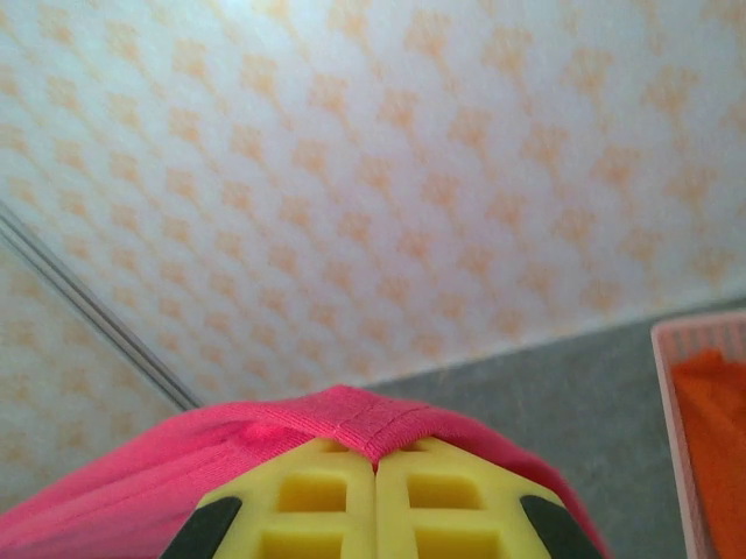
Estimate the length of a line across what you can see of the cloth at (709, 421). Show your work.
Physical size ≈ 17.9 cm
Edge pixels: (709, 351), (709, 528)
Apparent size = 528 − 351 = 177 px
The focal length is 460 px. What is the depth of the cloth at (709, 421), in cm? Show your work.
Distance from the camera = focal length × physical size / apparent size = 460 × 17.9 / 177 = 46.5 cm
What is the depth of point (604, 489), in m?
0.485
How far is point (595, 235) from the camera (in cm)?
62.0
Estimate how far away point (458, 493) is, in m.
0.072
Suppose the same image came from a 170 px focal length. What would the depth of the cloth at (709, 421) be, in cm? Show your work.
Distance from the camera = focal length × physical size / apparent size = 170 × 17.9 / 177 = 17.2 cm
